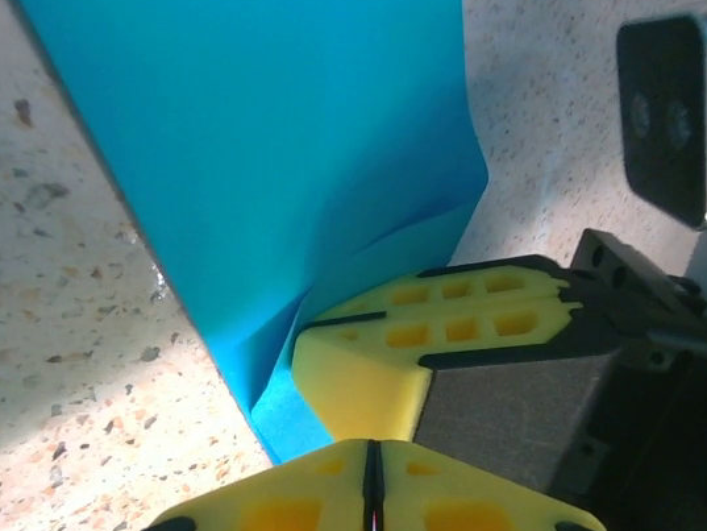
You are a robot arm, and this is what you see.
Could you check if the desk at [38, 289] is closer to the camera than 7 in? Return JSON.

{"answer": true}

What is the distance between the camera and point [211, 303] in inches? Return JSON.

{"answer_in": 4.2}

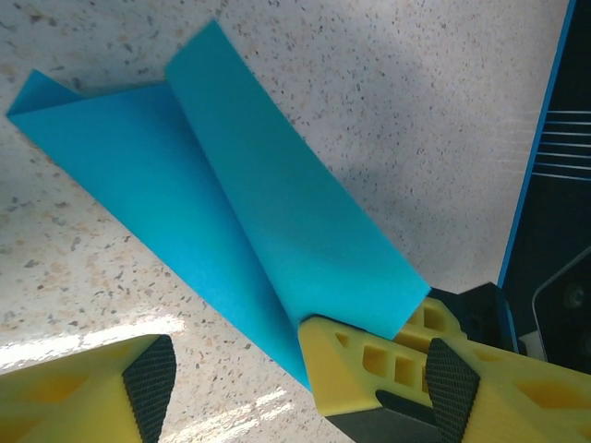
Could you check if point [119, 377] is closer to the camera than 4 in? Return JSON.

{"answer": true}

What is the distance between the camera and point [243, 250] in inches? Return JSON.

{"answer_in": 6.1}

